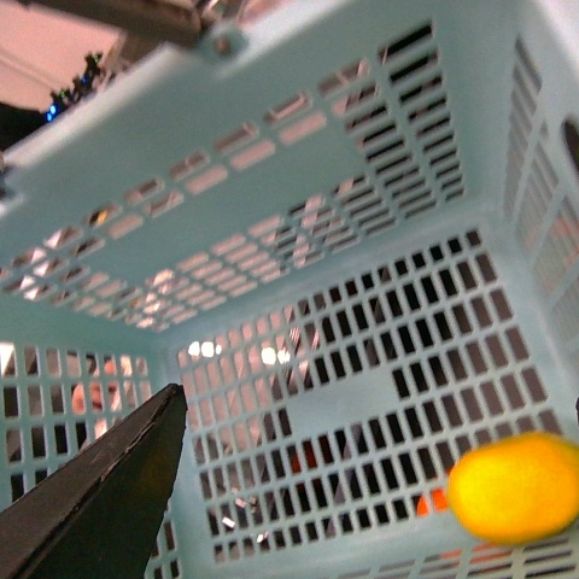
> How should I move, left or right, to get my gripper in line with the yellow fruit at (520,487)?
Right.
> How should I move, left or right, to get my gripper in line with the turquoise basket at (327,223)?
Left.
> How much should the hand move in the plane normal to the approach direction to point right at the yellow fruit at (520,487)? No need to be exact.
Right by 9 cm and down by 15 cm.
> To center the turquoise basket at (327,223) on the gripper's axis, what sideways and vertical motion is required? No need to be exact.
Left by 2 cm and down by 4 cm.
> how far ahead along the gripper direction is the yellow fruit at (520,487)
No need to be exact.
9 cm.
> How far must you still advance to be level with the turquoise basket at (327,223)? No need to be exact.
21 cm.
